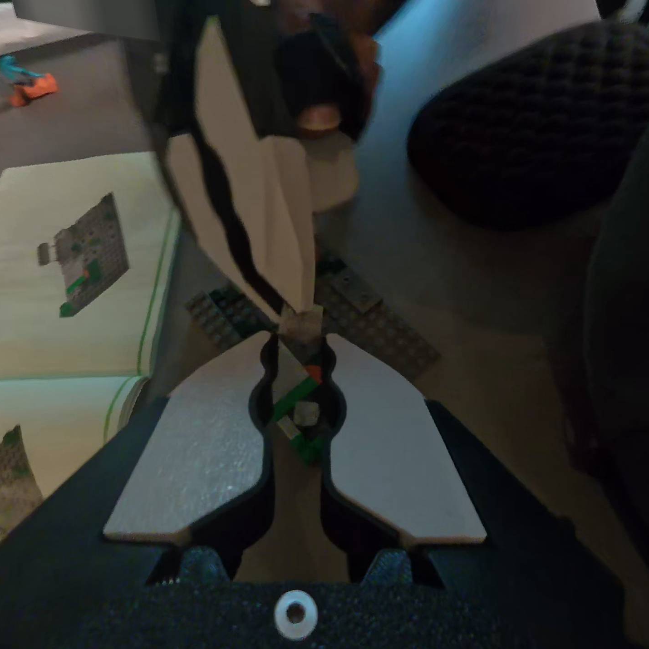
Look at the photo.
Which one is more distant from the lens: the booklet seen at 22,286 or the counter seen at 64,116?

The counter

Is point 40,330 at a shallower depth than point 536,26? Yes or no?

Yes

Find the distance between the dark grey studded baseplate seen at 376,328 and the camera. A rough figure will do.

Approximately 223 mm

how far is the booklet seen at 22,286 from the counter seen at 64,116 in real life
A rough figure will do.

Approximately 185 mm

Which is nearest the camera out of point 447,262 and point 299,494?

Point 299,494

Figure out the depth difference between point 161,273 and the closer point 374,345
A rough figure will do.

Approximately 38 mm

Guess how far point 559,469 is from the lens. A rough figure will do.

Approximately 182 mm

